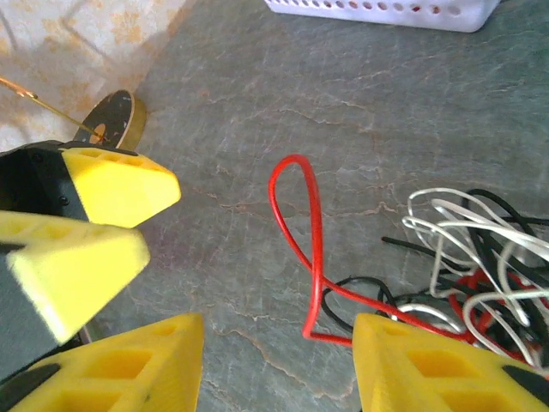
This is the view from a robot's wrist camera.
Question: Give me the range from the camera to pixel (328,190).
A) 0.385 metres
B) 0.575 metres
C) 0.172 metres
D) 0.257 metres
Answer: D)

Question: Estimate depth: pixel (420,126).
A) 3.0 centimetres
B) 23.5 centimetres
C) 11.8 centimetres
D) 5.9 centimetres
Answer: B)

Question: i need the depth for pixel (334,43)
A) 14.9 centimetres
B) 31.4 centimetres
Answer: B)

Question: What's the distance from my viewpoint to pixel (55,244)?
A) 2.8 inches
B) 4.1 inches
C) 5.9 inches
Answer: B)

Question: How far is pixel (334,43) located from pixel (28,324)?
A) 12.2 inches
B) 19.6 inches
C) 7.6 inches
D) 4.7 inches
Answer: A)

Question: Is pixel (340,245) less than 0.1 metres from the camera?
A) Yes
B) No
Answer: B)

